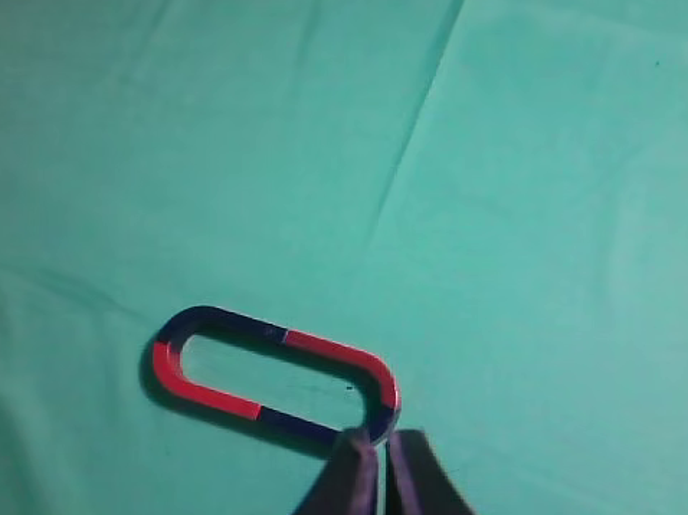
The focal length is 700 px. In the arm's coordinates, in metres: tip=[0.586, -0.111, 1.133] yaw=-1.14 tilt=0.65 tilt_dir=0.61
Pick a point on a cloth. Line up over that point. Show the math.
Cloth: at (422, 122)
Where the gripper would land: (438, 421)
Offset right in the picture ≈ -0.006 m
Offset up in the picture ≈ 0.224 m
Picture right, in the arm's axes = (cos(yaw), sin(yaw)) = (cos(-1.14), sin(-1.14)) = (0.418, -0.909)
Picture up, in the arm's axes = (-sin(yaw), cos(yaw)) = (0.909, 0.418)
Move = offset right × picture right + offset up × picture up = -0.006 × (0.418, -0.909) + 0.224 × (0.909, 0.418) = (0.201, 0.099) m
Goal = tip + move = (0.586, -0.111) + (0.201, 0.099) = (0.787, -0.012) m
Distance to move = √(0.201² + 0.099²) = 0.224 m
Lined up already (within 0.02 m)? 0.224 ≥ 0.02, so no
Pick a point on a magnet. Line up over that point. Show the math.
Magnet: at (374, 381)
Where the gripper would land: (438, 421)
Offset right in the picture ≈ -0.043 m
Offset up in the picture ≈ 0.028 m
Picture right, in the arm's axes = (cos(yaw), sin(yaw)) = (cos(-1.14), sin(-1.14)) = (0.418, -0.909)
Picture up, in the arm's axes = (-sin(yaw), cos(yaw)) = (0.909, 0.418)
Move = offset right × picture right + offset up × picture up = -0.043 × (0.418, -0.909) + 0.028 × (0.909, 0.418) = (0.007, 0.051) m
Goal = tip + move = (0.586, -0.111) + (0.007, 0.051) = (0.593, -0.060) m
Distance to move = √(0.007² + 0.051²) = 0.051 m
Lined up already (within 0.02 m)? 0.051 ≥ 0.02, so no
